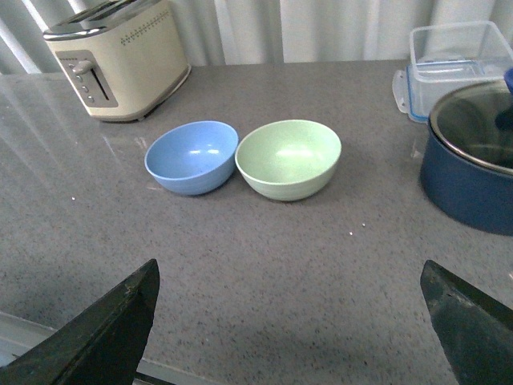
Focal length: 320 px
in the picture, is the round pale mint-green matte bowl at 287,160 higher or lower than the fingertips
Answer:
higher
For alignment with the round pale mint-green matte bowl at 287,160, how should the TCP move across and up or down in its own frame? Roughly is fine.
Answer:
3 centimetres right, then 12 centimetres down
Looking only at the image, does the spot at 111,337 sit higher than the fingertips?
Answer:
no
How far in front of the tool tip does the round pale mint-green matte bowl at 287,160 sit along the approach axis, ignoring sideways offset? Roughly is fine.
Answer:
35 centimetres
